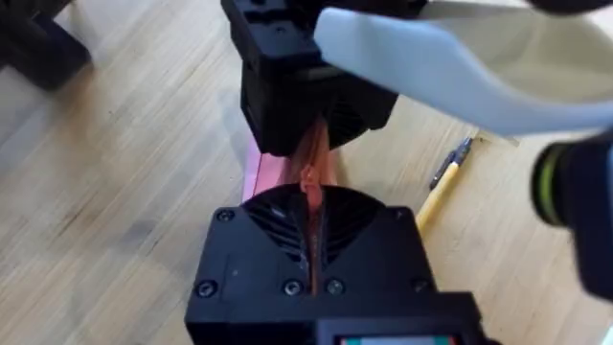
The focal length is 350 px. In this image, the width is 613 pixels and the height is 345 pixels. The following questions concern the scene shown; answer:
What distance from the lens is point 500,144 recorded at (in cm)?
35.8

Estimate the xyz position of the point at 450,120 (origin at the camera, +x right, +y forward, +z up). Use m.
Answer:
(0.140, 0.350, 0.047)

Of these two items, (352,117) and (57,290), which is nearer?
(352,117)

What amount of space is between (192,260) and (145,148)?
10.1cm

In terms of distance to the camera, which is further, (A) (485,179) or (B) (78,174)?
(A) (485,179)

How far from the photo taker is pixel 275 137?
0.642 feet

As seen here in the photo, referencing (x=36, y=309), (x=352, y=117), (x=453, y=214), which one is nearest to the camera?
(x=352, y=117)

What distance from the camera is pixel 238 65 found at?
313 mm

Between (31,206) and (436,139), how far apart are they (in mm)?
352

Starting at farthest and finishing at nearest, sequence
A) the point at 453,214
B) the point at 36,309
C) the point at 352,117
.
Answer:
the point at 453,214
the point at 36,309
the point at 352,117

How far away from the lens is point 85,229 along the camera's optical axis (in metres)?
0.276

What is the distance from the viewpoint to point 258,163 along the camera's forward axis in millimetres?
307

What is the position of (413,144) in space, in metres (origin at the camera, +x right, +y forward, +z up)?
(0.099, 0.339, 0.022)

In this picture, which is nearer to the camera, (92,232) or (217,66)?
(92,232)

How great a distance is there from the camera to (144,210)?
0.938ft

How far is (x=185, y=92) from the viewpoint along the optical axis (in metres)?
0.301

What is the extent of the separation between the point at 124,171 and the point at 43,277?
9.8cm

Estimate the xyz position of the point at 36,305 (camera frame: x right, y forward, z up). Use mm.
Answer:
(-207, 265, -104)

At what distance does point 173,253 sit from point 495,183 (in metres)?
0.310

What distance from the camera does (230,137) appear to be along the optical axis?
0.305 m

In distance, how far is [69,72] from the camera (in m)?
0.280

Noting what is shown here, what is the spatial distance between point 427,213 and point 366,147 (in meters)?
0.084

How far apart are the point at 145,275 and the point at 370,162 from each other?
21.5 centimetres
